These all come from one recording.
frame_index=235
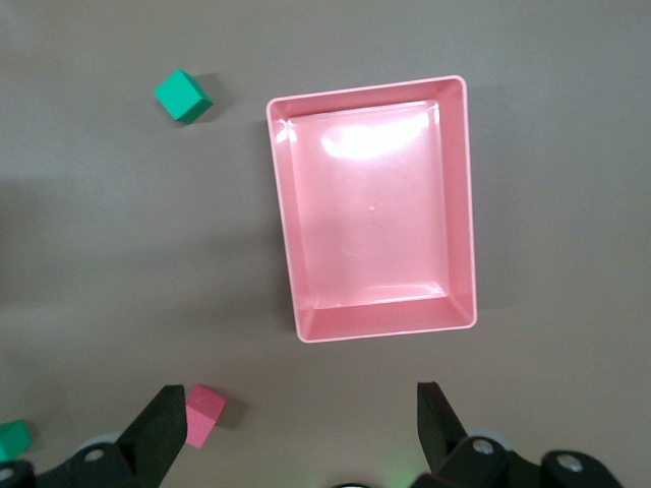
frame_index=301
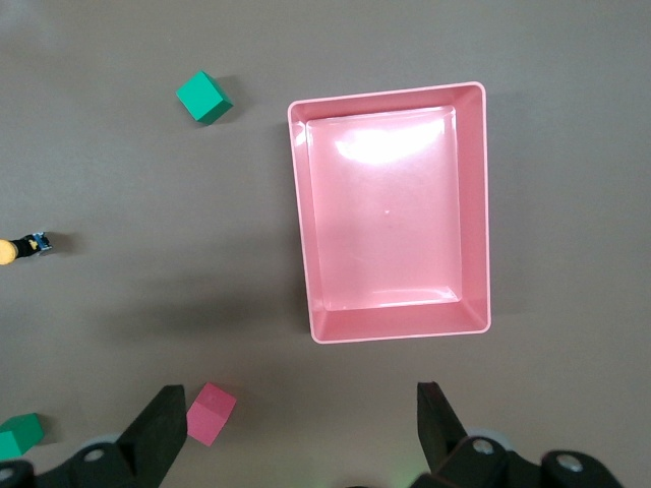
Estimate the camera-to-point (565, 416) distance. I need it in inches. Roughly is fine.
26 in

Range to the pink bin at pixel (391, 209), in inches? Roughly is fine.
24 in

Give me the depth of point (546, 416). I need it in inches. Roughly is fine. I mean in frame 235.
26 in

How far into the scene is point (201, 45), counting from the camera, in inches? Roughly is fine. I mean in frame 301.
22 in

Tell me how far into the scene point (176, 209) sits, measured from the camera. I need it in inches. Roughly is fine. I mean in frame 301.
24 in

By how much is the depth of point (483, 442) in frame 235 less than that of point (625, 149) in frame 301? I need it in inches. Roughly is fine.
18 in

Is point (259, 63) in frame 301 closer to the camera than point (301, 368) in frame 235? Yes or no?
yes

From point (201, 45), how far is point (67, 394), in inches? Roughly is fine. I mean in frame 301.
25 in

